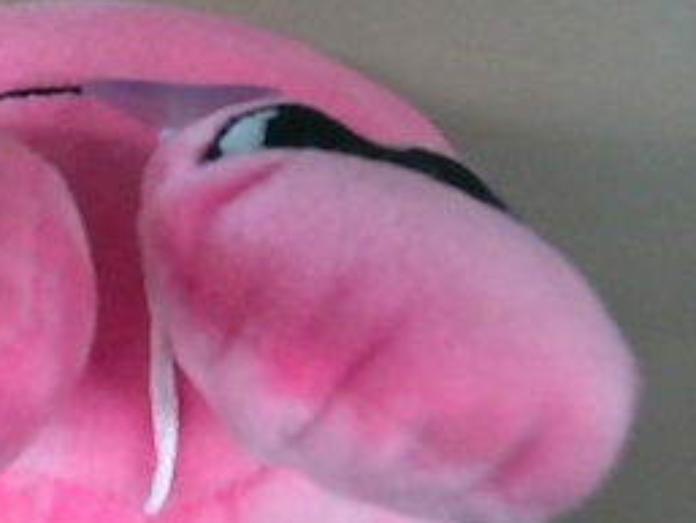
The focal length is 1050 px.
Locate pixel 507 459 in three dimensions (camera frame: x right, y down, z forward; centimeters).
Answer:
(1.4, 1.8, 10.1)

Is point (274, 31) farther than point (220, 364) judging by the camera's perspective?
Yes

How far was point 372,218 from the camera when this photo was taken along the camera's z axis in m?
0.102

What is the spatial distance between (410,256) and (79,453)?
0.057 meters

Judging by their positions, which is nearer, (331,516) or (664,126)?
(331,516)

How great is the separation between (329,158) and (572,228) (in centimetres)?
20.1

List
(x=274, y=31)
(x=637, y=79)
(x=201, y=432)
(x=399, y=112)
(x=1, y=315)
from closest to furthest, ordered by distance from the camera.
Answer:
1. (x=1, y=315)
2. (x=201, y=432)
3. (x=399, y=112)
4. (x=274, y=31)
5. (x=637, y=79)

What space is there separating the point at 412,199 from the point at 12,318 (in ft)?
0.134

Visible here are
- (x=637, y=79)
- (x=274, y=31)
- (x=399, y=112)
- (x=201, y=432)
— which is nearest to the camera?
(x=201, y=432)

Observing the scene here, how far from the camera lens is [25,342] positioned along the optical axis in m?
0.091

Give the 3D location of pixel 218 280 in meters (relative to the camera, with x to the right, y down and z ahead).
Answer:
(-0.013, 0.002, 0.101)

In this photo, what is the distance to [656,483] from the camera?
32.9 centimetres

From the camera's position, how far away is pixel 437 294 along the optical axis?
9.8 centimetres

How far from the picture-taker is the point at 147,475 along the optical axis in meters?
0.134

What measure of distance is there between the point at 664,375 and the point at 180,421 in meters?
0.216

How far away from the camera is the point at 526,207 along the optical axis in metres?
0.296

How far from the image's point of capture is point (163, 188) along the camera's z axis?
0.358 ft

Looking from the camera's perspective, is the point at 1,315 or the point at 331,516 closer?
the point at 1,315

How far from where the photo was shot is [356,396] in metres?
0.098

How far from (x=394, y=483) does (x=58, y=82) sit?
84 millimetres

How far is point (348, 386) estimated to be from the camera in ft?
0.320

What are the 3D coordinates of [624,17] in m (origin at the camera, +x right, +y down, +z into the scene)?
(0.069, -0.063, 0.286)
